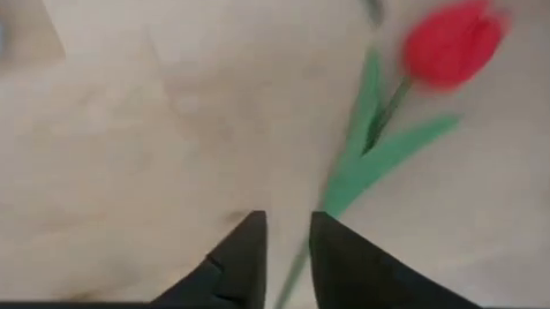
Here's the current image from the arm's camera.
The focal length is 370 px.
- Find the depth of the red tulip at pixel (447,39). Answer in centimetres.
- Roughly 19.8 centimetres.
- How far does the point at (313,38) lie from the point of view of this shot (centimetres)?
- Roughly 19.5 centimetres.
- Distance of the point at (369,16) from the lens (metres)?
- Roughly 0.193 metres.
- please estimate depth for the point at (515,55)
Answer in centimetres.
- Roughly 20.3 centimetres.
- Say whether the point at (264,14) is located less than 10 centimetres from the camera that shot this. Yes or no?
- No.
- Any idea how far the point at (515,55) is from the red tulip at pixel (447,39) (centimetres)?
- Roughly 3.9 centimetres.
